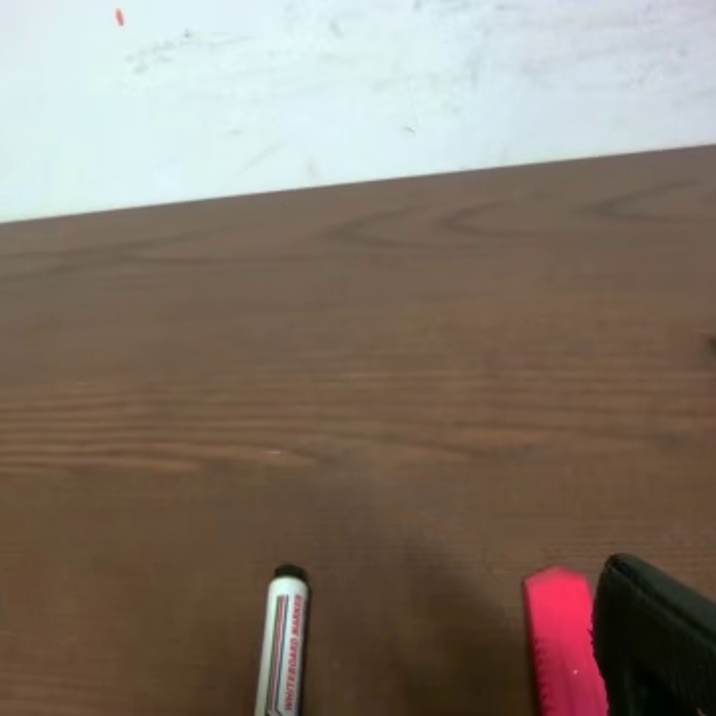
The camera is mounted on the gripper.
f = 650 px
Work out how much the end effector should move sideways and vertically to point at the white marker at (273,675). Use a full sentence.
In the plane normal to the approach direction, the tool must move to align with the white marker at (273,675) by 3 millimetres left and 131 millimetres down.

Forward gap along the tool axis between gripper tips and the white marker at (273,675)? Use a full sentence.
The gripper's remaining advance to be level with the white marker at (273,675) is 86 millimetres.

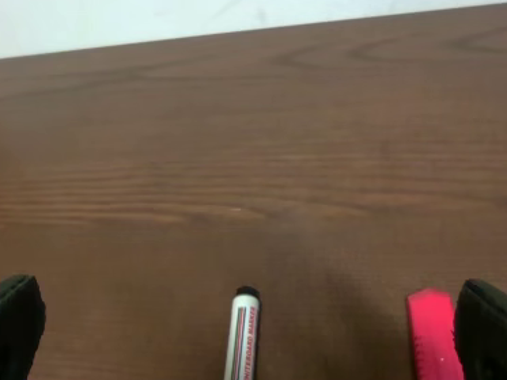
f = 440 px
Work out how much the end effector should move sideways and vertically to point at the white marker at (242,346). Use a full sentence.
In the plane normal to the approach direction, the tool must move to align with the white marker at (242,346) by 0 millimetres right and 129 millimetres down.

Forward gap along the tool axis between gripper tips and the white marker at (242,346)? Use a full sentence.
The gripper's remaining advance to be level with the white marker at (242,346) is 94 millimetres.

